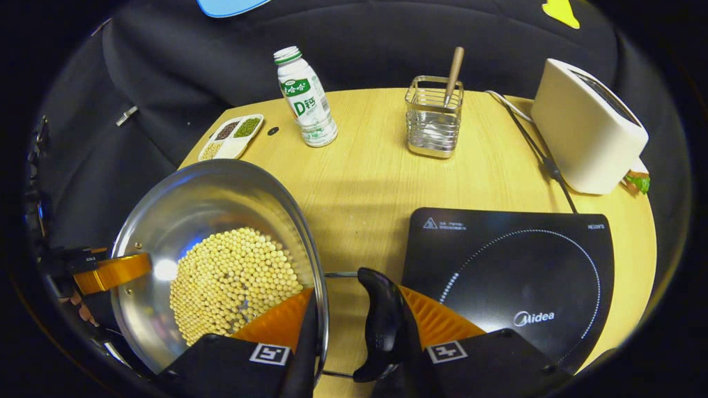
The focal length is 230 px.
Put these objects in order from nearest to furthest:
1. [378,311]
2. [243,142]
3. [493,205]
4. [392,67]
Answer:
[378,311]
[493,205]
[243,142]
[392,67]

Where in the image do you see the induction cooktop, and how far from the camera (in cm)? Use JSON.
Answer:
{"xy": [514, 271], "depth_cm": 16.4}

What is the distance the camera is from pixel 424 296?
117 mm

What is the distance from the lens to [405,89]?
45.7 cm

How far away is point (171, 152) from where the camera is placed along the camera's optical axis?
658 mm

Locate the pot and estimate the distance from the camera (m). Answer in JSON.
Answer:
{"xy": [214, 264], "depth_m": 0.192}

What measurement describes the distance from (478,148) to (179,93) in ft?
2.795

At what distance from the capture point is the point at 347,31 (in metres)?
0.413

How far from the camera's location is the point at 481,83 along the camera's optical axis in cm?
47.9

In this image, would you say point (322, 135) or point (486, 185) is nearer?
point (486, 185)

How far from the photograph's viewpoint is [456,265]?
18.4 centimetres

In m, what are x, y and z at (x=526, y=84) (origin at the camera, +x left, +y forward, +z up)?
(-0.509, 0.422, 0.376)

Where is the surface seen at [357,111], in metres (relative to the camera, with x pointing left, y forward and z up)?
(-0.007, 0.441, 0.208)

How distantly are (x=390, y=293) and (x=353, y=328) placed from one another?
0.138m

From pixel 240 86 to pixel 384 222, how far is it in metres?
0.638

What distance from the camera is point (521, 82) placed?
42.3 centimetres

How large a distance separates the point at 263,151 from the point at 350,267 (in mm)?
322

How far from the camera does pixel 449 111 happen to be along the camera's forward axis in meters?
0.247

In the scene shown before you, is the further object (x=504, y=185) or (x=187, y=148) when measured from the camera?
(x=187, y=148)
